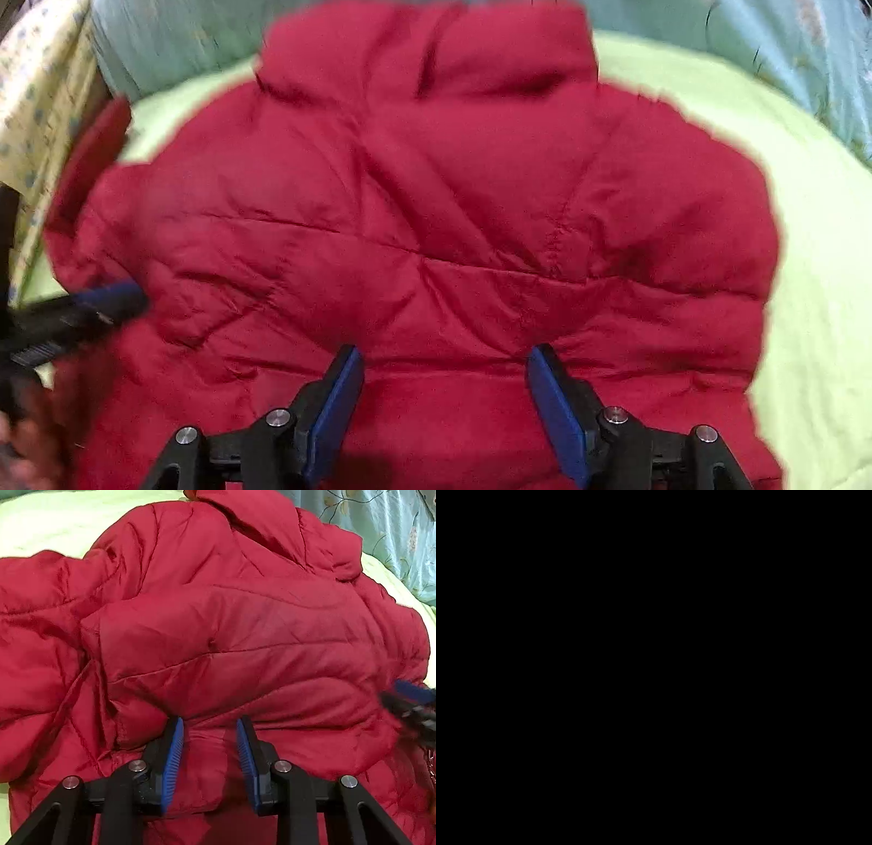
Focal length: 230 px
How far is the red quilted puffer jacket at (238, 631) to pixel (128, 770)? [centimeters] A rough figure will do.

8

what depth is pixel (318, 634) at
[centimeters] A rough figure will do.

13

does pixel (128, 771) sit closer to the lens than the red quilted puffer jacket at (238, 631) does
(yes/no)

Yes.

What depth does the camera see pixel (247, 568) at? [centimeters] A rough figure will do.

16

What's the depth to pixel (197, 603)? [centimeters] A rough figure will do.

10

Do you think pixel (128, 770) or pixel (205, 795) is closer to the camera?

pixel (128, 770)

